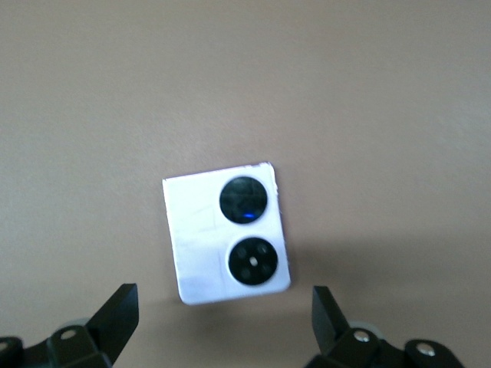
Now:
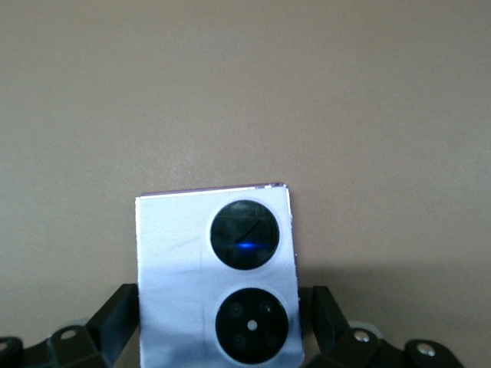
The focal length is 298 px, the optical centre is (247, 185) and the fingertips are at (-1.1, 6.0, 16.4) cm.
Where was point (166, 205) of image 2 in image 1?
[186, 183]
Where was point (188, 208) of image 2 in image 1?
[201, 185]
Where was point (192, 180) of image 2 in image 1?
[201, 164]
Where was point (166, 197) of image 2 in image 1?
[184, 178]
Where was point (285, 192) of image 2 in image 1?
[270, 168]
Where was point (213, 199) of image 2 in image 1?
[219, 177]
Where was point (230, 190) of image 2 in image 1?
[231, 169]
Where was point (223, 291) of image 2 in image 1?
[232, 241]
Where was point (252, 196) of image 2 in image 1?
[247, 173]
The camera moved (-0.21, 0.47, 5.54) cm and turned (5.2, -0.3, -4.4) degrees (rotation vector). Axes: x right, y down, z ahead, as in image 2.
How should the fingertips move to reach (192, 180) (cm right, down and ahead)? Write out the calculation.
Same point in image 1: (201, 164)
Lens distortion: small
Without the rotation = (201, 164) rotated by (-5.2, 0.3, 4.4) degrees = (203, 188)
Disparity in x = 203 - 192 = 11 px
Pixels from centre = 203 - 247 = -44 px
Depth = (focal length · move right - pixels from centre · move ahead) / disparity = (298 · (-0.21) - (-44) · 5.54) / 11 = (-62.58 - (-243.76)) / 11 = 181.18 / 11 = 16.5 cm
Right of the camera = (x - centre x) · depth / focal length = (192 - 247) · 16.5 / 298 = -3.0 cm
Down from the camera = (y - centre y) · depth / focal length = (180 - 185) · 16.5 / 298 = -0.3 cm
From the fingertips = (right, down, depth) - fingertips = (-3.0, -0.3, 16.5) - (-1.1, 6.0, 16.4) = (-1.9, -6.3, 0.1) cm
Is that point where the fingertips would close? no
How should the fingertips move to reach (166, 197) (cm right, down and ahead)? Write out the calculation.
Same point in image 1: (184, 178)
Lens distortion: small
Without the rotation = (184, 178) rotated by (-5.2, 0.3, 4.4) degrees = (185, 200)
Disparity in x = 185 - 166 = 19 px
Pixels from centre = 185 - 247 = -62 px
Depth = (focal length · move right - pixels from centre · move ahead) / disparity = (298 · (-0.21) - (-62) · 5.54) / 19 = (-62.58 - (-343.48)) / 19 = 280.9 / 19 = 14.8 cm
Right of the camera = (x - centre x) · depth / focal length = (166 - 247) · 14.8 / 298 = -4.0 cm
Down from the camera = (y - centre y) · depth / focal length = (197 - 185) · 14.8 / 298 = 0.6 cm
From the fingertips = (right, down, depth) - fingertips = (-4.0, 0.6, 14.8) - (-1.1, 6.0, 16.4) = (-2.9, -5.4, -1.6) cm
Is that point where the fingertips would close? no
